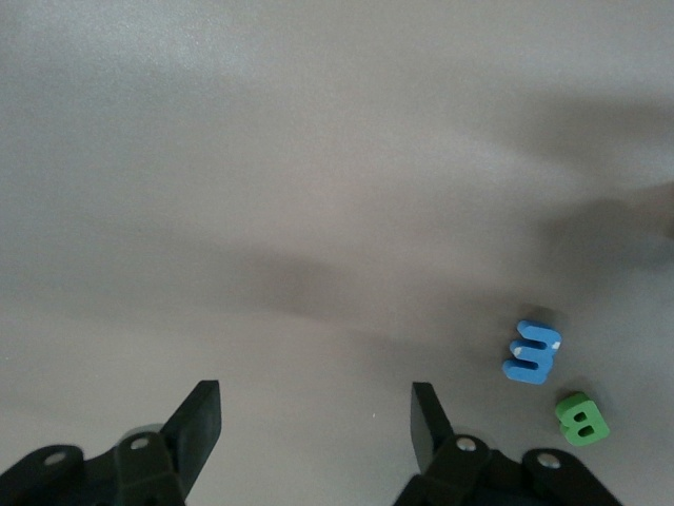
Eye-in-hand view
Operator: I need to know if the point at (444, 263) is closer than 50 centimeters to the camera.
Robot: yes
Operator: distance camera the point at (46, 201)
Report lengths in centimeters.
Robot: Around 22.5 centimeters.
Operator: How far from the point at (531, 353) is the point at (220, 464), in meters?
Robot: roughly 0.215 meters
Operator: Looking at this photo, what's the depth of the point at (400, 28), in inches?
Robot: Roughly 7.6 inches from the viewpoint.
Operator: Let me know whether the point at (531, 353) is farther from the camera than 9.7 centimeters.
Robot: yes
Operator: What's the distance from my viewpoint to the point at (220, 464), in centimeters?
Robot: Depth: 27.7 centimeters.
